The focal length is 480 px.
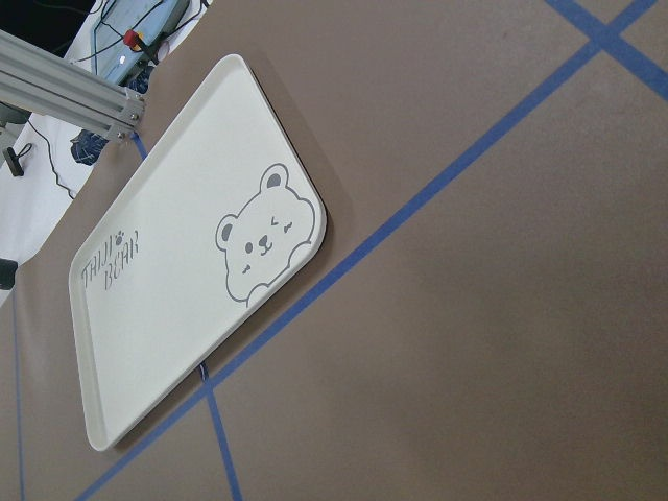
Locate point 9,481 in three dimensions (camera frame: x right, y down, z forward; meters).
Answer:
(-0.443, 0.317, 0.652)

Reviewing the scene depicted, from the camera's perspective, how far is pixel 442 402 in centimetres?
29.0

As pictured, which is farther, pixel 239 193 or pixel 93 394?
pixel 93 394

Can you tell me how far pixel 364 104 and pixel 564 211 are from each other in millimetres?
177

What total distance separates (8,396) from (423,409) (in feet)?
2.260

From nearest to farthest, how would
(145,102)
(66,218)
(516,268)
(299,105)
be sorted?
(516,268) → (299,105) → (145,102) → (66,218)

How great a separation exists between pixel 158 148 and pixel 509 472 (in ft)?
1.582

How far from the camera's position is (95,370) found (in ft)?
1.829

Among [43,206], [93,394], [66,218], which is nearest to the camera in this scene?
[93,394]

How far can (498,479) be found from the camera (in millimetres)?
260

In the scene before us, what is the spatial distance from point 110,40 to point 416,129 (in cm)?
86.8

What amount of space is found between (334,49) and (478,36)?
134 millimetres

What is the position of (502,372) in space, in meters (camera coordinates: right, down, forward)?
(0.094, 0.069, 0.271)

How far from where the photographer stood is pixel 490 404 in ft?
0.891

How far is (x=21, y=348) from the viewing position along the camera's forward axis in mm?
717

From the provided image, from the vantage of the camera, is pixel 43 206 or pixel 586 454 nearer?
pixel 586 454

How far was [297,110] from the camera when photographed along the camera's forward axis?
1.403 feet

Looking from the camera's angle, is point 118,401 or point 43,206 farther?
point 43,206

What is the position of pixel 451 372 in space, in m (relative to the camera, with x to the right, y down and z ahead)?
(0.070, 0.074, 0.290)

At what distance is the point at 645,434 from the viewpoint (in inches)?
8.81

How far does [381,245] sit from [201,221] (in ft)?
0.723

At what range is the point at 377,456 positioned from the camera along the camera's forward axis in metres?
0.309

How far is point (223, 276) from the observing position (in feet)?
1.450
